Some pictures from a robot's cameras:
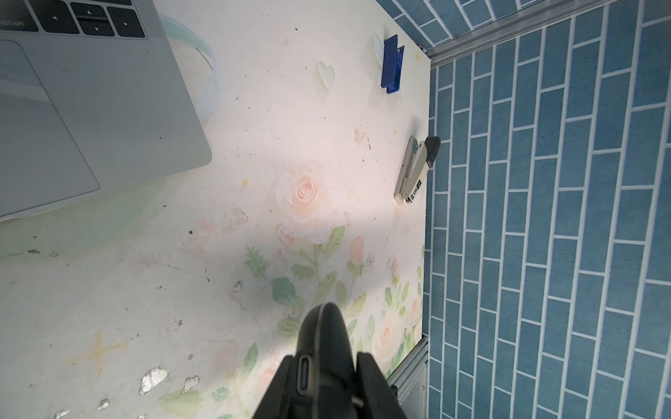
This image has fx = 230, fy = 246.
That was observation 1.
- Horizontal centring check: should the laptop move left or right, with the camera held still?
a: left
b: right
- b
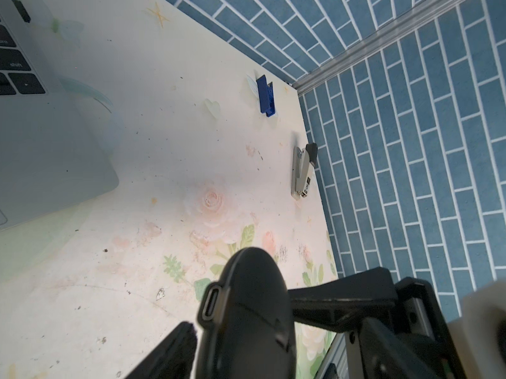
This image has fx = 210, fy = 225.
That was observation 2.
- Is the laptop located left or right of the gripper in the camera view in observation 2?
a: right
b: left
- b
